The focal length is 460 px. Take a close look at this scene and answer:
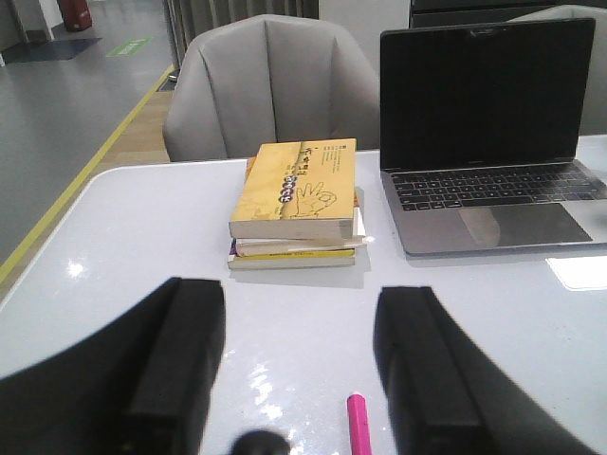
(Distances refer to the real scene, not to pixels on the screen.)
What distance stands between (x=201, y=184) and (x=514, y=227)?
0.47 m

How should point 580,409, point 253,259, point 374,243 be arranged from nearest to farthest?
1. point 580,409
2. point 253,259
3. point 374,243

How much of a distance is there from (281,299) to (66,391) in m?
0.46

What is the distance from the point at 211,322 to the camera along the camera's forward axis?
97mm

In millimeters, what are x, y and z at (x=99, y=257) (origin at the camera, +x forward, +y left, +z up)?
(607, 266, -66)

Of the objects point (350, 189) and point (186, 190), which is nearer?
point (350, 189)

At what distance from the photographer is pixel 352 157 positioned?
64.7 centimetres

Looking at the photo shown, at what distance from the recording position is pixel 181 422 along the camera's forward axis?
7.5 centimetres

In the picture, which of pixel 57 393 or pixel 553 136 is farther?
pixel 553 136

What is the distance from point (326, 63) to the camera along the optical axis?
3.348ft

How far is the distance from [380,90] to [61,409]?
0.67 m

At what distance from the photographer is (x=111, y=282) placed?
1.855ft

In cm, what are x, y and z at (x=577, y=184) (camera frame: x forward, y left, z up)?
(66.4, -38.6, 3.1)

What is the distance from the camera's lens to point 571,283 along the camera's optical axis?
20.12 inches

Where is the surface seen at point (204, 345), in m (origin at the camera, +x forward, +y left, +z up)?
(0.091, 0.019, -0.027)

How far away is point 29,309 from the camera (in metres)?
0.53

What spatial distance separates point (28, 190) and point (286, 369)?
2.44 metres

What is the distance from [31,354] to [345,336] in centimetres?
32.0

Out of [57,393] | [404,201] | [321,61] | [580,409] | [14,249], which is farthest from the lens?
[14,249]

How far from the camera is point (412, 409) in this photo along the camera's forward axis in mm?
78

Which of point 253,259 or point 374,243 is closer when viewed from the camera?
point 253,259

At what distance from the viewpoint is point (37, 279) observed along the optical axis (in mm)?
577

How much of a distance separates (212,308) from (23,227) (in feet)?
7.80
